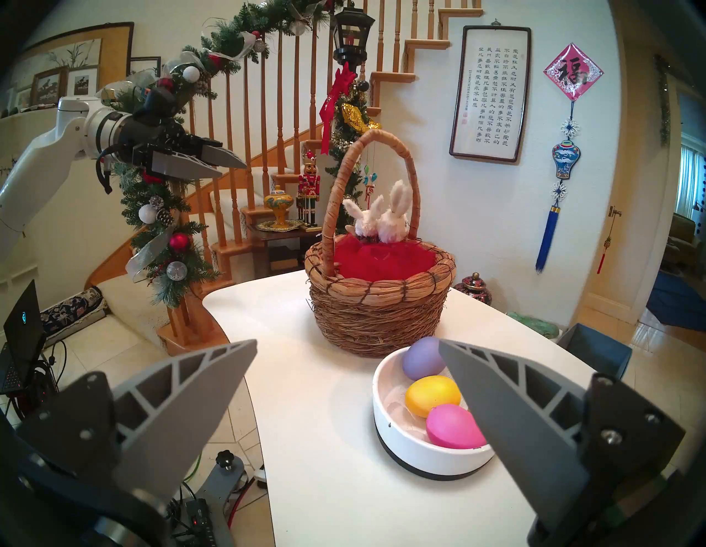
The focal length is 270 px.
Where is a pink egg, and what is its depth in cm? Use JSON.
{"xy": [452, 428], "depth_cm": 20.9}
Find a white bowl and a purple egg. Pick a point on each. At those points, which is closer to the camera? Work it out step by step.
White bowl: at (400, 430), depth ~ 20.7 cm
Purple egg: at (422, 361), depth ~ 27.2 cm
Comparison: 20.7 < 27.2
Answer: white bowl
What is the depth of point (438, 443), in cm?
20.7
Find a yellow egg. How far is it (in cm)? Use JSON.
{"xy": [430, 392], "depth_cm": 25.0}
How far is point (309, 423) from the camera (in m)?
0.268
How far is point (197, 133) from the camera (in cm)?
121.7
